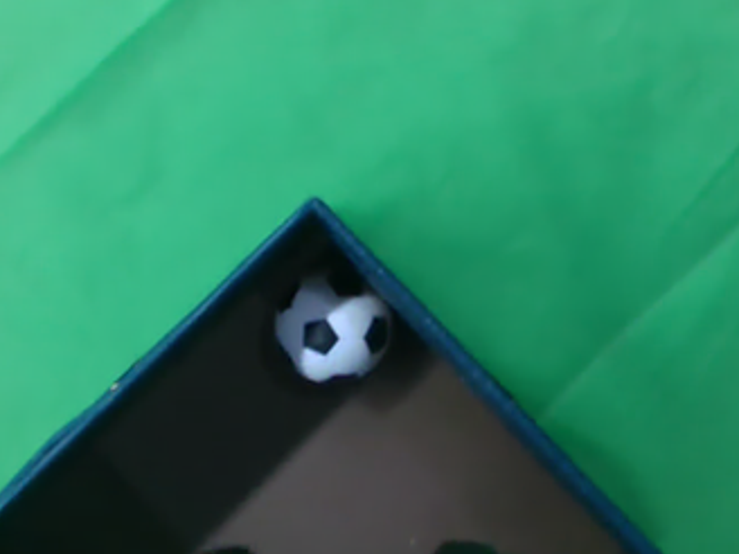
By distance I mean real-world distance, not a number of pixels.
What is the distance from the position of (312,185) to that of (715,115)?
13.4 centimetres

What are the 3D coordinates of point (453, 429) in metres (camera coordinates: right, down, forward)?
(0.027, 0.049, 0.325)

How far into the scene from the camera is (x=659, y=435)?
0.331m

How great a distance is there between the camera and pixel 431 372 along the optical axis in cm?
32.5

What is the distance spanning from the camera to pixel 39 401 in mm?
327

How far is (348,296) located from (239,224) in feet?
0.189

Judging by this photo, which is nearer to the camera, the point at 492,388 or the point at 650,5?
the point at 492,388

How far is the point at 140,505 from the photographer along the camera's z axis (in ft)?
1.054

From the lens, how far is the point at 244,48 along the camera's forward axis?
13.04 inches

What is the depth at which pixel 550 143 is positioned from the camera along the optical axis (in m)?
0.333

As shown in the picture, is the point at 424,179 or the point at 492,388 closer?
the point at 492,388

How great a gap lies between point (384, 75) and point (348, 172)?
0.111 ft

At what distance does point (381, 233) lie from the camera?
33.0 cm

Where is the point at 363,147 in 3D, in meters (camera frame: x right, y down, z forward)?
(-0.002, -0.042, 0.331)

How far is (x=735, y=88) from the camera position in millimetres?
335

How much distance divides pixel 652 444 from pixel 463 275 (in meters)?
0.082

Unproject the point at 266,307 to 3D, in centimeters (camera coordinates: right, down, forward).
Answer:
(-3.3, 1.0, 32.4)

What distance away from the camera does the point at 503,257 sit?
33.1 centimetres

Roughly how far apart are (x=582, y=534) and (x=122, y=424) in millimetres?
150

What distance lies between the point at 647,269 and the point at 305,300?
0.117m

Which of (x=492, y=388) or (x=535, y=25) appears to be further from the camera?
(x=535, y=25)
